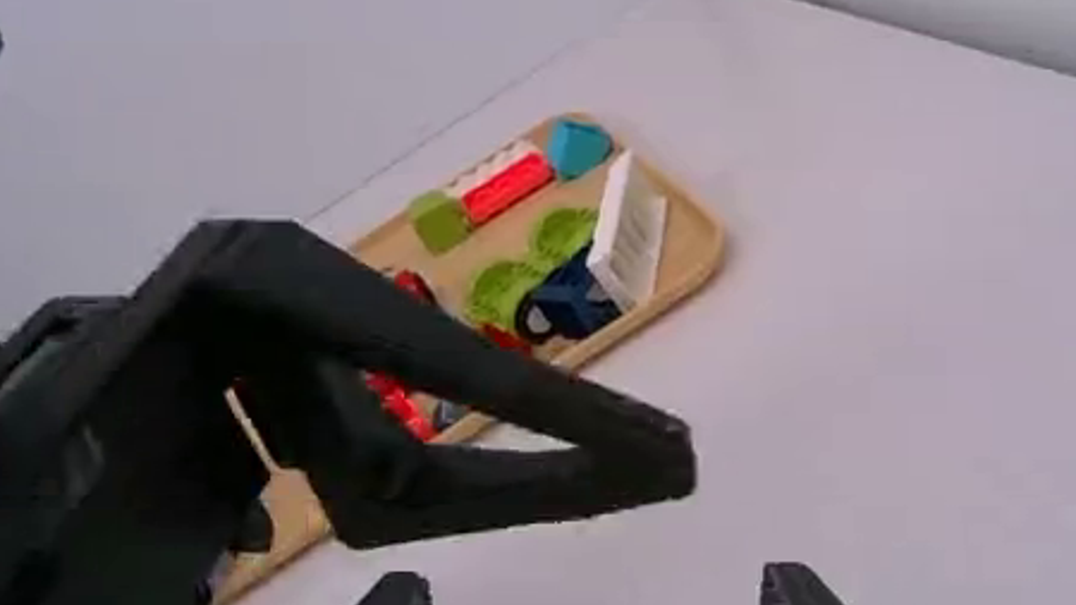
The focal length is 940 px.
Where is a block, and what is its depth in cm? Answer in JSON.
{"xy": [577, 147], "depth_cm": 61.9}
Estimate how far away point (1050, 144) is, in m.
0.441
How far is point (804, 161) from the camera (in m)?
0.523
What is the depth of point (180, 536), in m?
0.151
